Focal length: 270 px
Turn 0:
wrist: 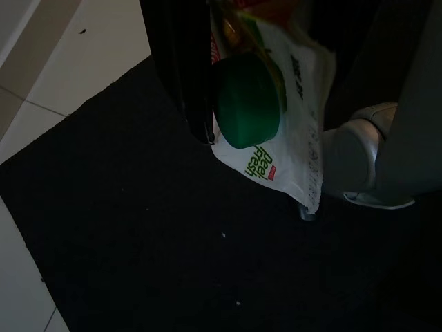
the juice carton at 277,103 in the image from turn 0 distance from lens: 3.1 inches
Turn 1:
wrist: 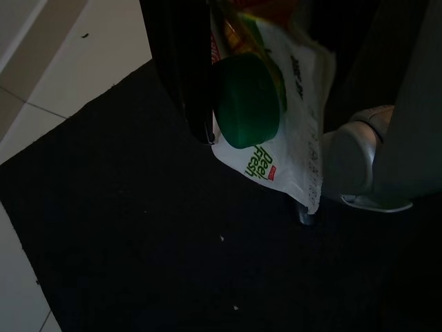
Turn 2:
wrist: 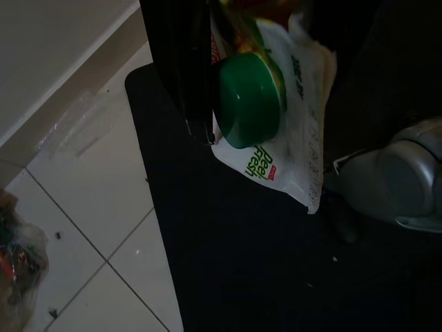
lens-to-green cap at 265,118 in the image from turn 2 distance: 2.9 inches
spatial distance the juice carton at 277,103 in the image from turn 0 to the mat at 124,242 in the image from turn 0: 23.0 inches
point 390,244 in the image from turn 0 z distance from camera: 20.2 inches
